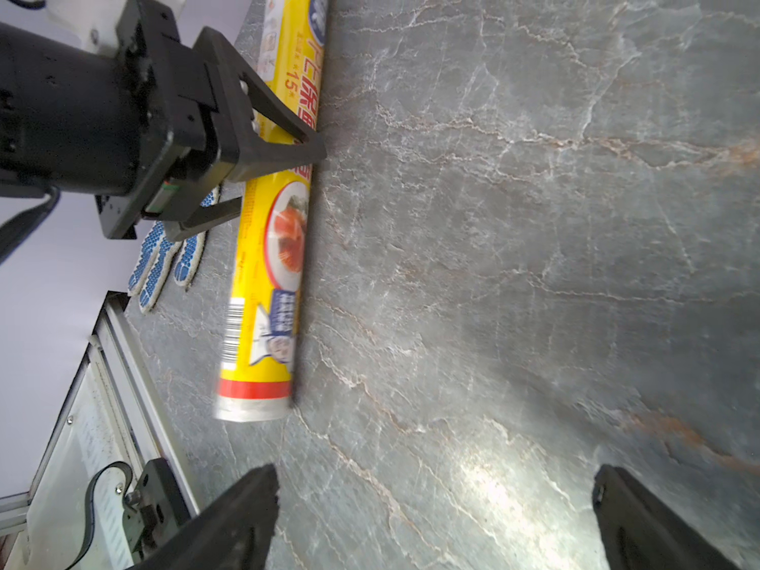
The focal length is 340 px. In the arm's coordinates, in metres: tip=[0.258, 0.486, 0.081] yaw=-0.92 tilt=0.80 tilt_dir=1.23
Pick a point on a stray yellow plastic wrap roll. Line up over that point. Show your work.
Stray yellow plastic wrap roll: pixel (269, 259)
Where the gripper would land: (506, 445)
Gap right in the image: about -0.134 m
Gap up in the image: about 0.090 m
Image right, in the arm's axes = (cos(yaw), sin(yaw)) = (cos(-0.92), sin(-0.92)) = (0.606, -0.796)
Image up, in the arm's axes = (-sin(yaw), cos(yaw)) = (0.796, 0.606)
Move = gap right * image right + gap up * image up = -0.134 * (0.606, -0.796) + 0.090 * (0.796, 0.606) = (-0.010, 0.161) m
Target = tip + move = (0.258, 0.486) + (-0.010, 0.161) = (0.248, 0.647) m
Length of the move = sqrt((-0.010)^2 + 0.161^2) = 0.161 m
Already lined up (within 0.02 m)? 0.161 >= 0.02, so no
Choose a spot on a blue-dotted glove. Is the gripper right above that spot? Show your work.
Blue-dotted glove: pixel (158, 252)
Where the gripper would land: (506, 445)
Gap right in the image: about -0.350 m
Gap up in the image: about 0.133 m
Image right, in the arm's axes = (cos(yaw), sin(yaw)) = (cos(-0.92), sin(-0.92)) = (0.606, -0.796)
Image up, in the arm's axes = (-sin(yaw), cos(yaw)) = (0.796, 0.606)
Move = gap right * image right + gap up * image up = -0.350 * (0.606, -0.796) + 0.133 * (0.796, 0.606) = (-0.106, 0.359) m
Target = tip + move = (0.258, 0.486) + (-0.106, 0.359) = (0.152, 0.845) m
Length of the move = sqrt((-0.106)^2 + 0.359^2) = 0.374 m
Lined up (within 0.02 m)? 0.374 >= 0.02, so no
